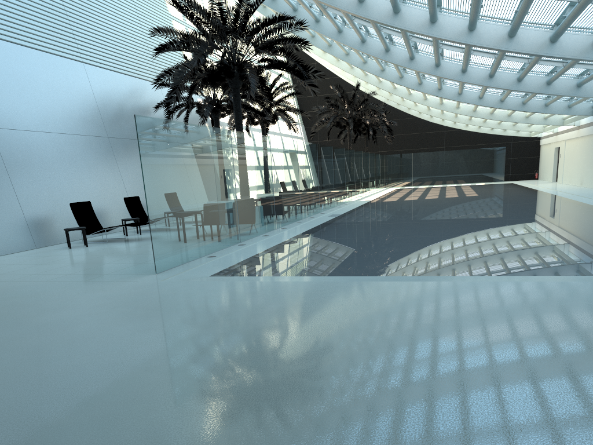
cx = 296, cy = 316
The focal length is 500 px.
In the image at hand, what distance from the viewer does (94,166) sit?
16925mm

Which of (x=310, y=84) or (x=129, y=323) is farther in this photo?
(x=310, y=84)

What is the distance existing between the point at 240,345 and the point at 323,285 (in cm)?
265

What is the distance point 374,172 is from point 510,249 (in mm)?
27303

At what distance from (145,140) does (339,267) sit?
154 inches

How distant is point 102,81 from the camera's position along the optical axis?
18198mm

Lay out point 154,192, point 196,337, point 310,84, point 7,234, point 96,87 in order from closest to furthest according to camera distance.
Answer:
point 196,337
point 154,192
point 7,234
point 310,84
point 96,87

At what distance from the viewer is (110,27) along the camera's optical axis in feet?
63.5

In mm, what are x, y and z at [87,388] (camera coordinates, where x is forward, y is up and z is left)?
(4062, -579, 1680)

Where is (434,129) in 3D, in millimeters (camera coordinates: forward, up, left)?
(41371, 15315, -11270)

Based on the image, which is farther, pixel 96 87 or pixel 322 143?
pixel 322 143

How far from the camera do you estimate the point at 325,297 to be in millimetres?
6547

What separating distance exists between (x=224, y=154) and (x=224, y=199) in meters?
1.02

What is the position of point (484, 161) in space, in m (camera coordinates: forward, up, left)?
(39.84, 12.19, -14.83)

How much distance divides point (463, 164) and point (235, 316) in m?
39.1

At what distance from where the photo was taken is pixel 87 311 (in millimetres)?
6581

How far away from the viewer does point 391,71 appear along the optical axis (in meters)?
24.1

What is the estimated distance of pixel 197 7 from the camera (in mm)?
13346

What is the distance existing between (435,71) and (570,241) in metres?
11.0

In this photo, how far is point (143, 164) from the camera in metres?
8.49

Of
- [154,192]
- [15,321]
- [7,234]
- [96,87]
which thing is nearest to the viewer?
[15,321]

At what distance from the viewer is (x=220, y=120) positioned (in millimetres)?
27417

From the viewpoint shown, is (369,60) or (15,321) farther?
(369,60)
